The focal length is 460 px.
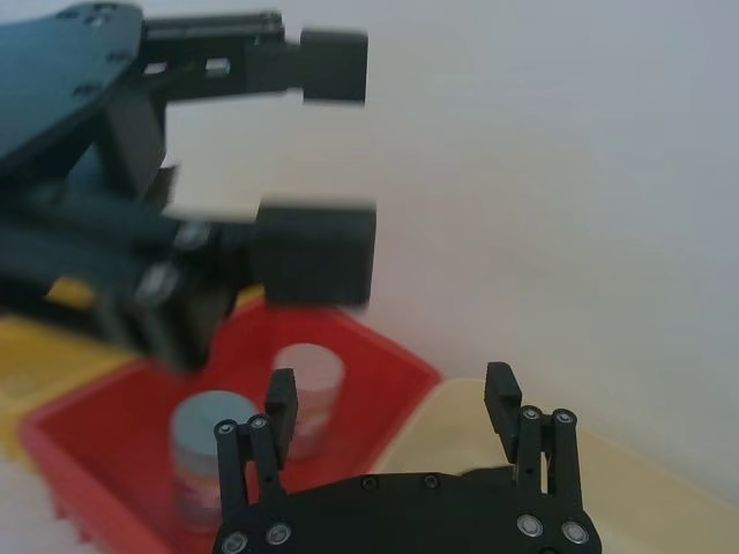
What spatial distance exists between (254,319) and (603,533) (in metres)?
0.342

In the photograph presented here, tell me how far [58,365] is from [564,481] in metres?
0.403

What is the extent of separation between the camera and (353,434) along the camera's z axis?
392 millimetres

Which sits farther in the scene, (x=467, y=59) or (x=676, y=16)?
(x=467, y=59)

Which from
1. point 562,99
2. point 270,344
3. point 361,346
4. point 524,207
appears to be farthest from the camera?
point 270,344

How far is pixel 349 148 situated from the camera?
1.425ft

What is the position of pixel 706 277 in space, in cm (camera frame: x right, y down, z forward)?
(24.5, 0.1, 32.8)

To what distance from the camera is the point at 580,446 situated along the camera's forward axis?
1.190 ft

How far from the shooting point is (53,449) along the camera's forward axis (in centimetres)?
24.8

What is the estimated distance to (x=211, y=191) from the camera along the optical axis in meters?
0.542

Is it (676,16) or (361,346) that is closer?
(676,16)

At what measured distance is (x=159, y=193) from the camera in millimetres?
380

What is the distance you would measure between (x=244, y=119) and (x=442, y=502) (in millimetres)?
462

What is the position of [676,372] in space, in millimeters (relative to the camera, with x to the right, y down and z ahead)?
(244, 77, 359)

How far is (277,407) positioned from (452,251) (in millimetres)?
293

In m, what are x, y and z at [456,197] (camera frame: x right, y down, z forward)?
(0.076, -0.068, 0.399)

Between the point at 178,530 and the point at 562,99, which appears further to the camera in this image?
the point at 562,99

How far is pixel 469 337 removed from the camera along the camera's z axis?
43.9cm

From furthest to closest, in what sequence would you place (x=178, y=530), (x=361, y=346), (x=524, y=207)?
1. (x=361, y=346)
2. (x=524, y=207)
3. (x=178, y=530)

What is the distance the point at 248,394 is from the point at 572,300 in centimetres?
29.0

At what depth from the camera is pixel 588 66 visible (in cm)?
32.2

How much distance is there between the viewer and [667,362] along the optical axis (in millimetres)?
360

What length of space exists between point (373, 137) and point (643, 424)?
13.52 inches
